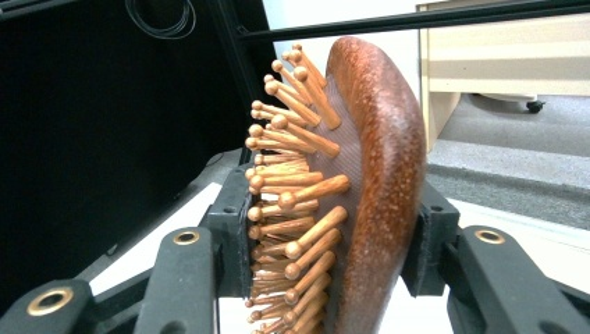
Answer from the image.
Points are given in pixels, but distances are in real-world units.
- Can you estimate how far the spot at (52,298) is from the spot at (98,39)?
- Around 128.6 cm.
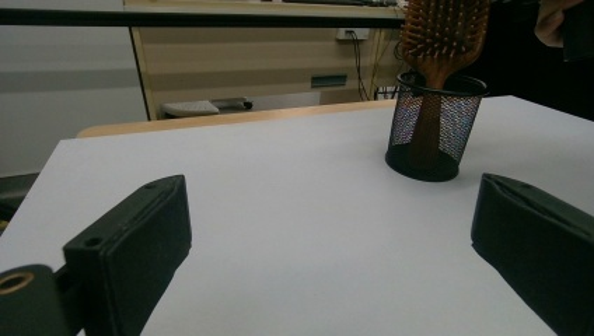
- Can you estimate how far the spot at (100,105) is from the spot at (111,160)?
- Around 110.3 cm.
